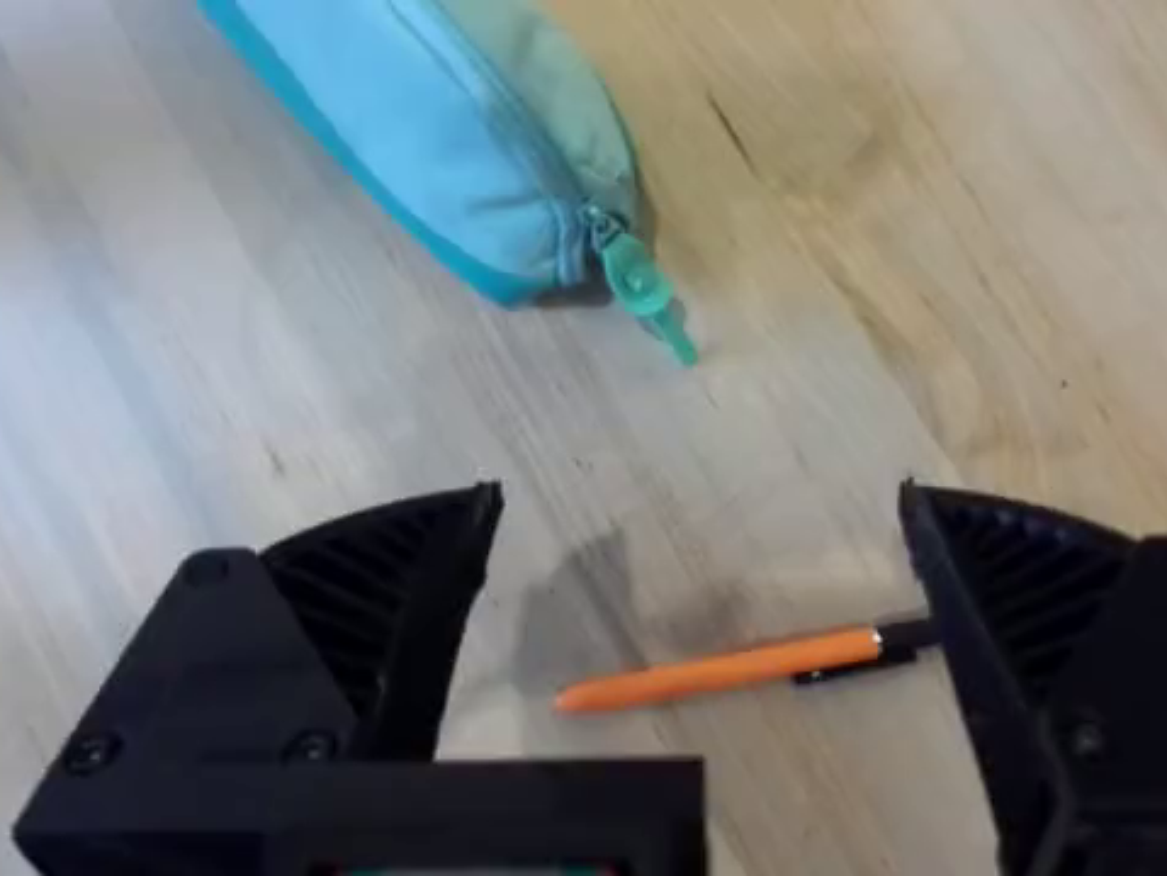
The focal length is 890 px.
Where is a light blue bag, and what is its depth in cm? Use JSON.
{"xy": [443, 88], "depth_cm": 25.5}
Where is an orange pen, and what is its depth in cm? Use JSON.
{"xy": [815, 658], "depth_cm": 30.5}
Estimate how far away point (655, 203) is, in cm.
33.7
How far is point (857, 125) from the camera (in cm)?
33.7
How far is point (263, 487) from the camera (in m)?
0.330
